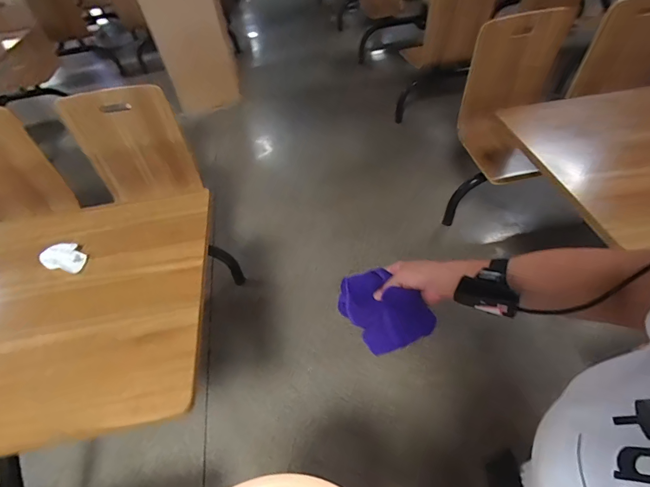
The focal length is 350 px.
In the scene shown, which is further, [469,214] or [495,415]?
[469,214]

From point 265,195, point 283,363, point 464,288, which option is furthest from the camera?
point 265,195

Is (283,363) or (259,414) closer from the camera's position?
(259,414)

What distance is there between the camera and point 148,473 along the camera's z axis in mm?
1136

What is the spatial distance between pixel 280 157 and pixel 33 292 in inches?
60.66

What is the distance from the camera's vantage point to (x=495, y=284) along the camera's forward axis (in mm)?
427

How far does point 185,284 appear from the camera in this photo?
0.73m

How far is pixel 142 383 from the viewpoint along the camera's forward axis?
0.61 meters

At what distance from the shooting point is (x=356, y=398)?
4.146ft

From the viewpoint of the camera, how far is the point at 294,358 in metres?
1.40

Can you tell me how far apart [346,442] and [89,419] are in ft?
2.80

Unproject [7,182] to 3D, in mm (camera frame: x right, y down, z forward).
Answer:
(-1155, -220, 1269)

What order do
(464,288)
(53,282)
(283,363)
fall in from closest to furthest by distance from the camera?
(464,288)
(53,282)
(283,363)

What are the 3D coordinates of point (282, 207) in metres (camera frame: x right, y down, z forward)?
(-0.239, -0.200, 1.944)

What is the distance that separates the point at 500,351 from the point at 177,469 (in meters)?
1.15

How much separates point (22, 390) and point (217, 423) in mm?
719

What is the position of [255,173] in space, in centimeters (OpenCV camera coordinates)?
(-40.6, -41.1, 204.1)

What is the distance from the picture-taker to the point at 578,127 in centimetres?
100.1

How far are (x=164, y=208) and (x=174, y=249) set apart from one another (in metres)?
0.15

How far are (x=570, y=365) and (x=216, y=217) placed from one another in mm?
1721

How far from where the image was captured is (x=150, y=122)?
1.23m

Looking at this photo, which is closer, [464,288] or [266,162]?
[464,288]

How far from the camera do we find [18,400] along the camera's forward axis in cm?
59.5
